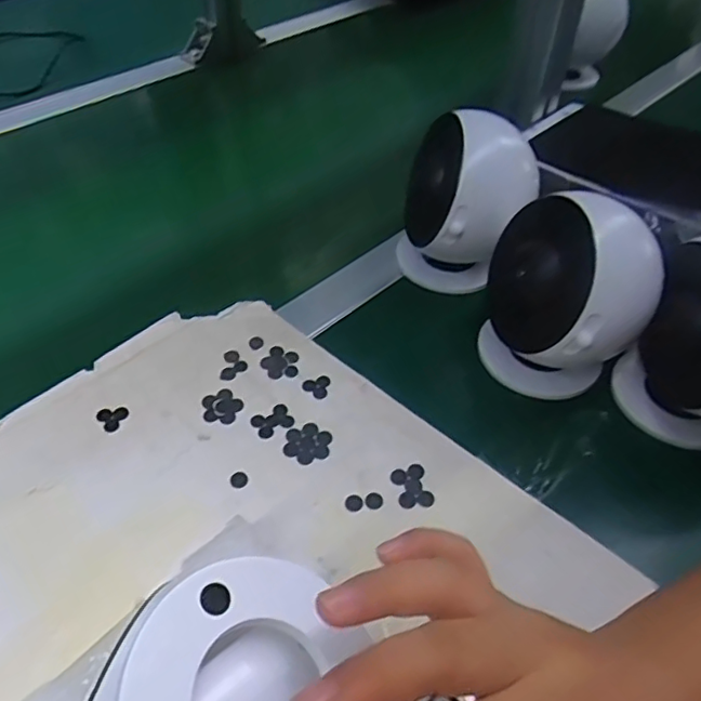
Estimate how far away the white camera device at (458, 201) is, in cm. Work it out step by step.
Edges: (508, 120), (412, 281)
True size ≈ 13.9 cm
Size in the image = √((508 - 412)² + (281 - 120)²) = 187 px
Focal length ≈ 620 px
Depth = focal length · true size / size in the image = 620 · 13.9 / 187 = 46.1 cm
